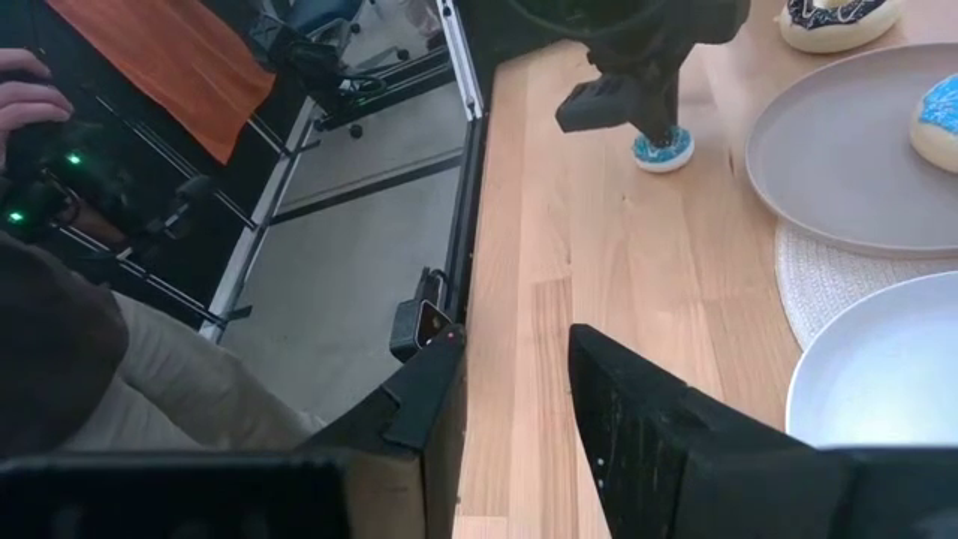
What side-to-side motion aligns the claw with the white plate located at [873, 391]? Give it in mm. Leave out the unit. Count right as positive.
204
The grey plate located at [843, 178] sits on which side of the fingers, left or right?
right
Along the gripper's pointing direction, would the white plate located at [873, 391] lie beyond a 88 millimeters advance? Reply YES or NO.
YES.
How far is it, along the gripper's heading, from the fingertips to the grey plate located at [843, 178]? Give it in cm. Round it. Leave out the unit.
25
